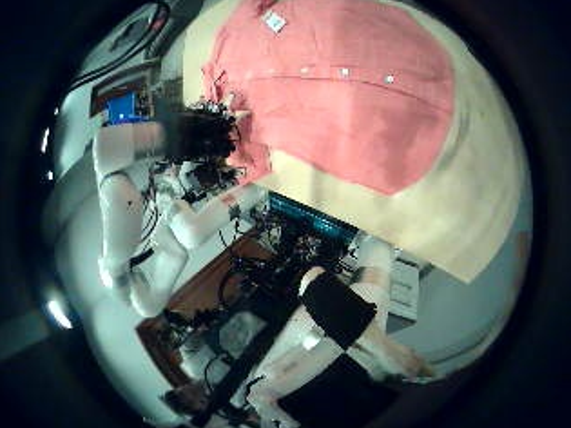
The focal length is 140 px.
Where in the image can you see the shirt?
[341,87]

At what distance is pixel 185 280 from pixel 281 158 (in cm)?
165.3

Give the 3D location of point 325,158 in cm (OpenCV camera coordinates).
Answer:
(8.2, -11.2, 26.0)

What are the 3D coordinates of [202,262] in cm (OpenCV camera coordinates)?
(-99.3, 58.2, 142.3)

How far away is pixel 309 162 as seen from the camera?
27.8cm

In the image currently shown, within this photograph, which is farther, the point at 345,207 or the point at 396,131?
the point at 345,207

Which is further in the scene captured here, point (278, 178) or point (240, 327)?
point (240, 327)

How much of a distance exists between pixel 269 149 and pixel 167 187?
4.840 ft

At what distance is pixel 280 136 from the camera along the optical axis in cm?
28.4

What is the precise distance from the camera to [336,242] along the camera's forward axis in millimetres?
429

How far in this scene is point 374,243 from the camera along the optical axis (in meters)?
0.298

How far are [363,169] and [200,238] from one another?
41.4 cm

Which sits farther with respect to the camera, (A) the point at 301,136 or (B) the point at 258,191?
(B) the point at 258,191

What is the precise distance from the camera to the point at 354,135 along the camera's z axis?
202mm

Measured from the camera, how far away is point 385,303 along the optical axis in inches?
6.95

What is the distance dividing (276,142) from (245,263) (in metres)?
0.306

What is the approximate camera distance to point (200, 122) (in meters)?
0.189

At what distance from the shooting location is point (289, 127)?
0.261 metres
